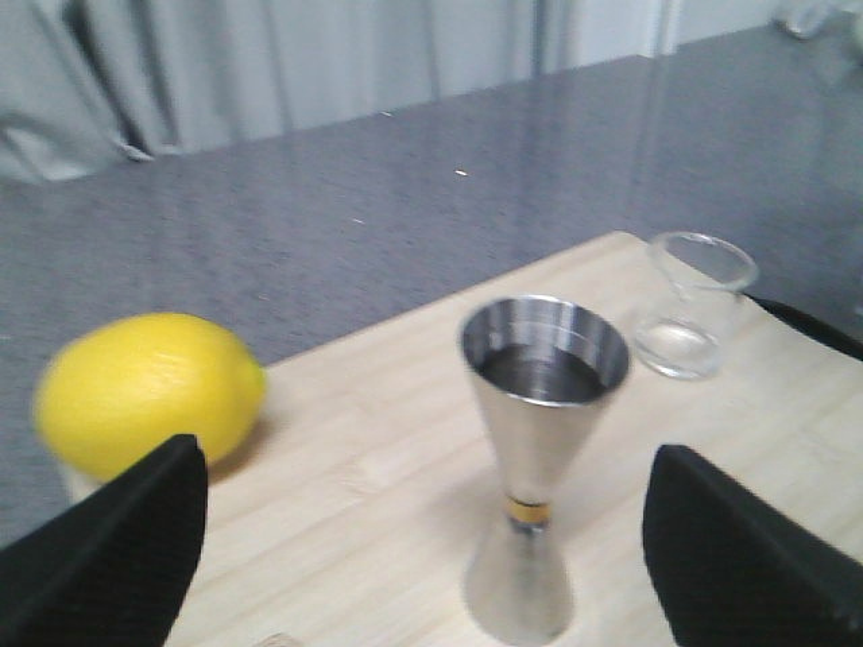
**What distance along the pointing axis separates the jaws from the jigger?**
about 88 millimetres

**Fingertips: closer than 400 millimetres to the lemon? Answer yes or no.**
yes

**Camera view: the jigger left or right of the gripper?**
right

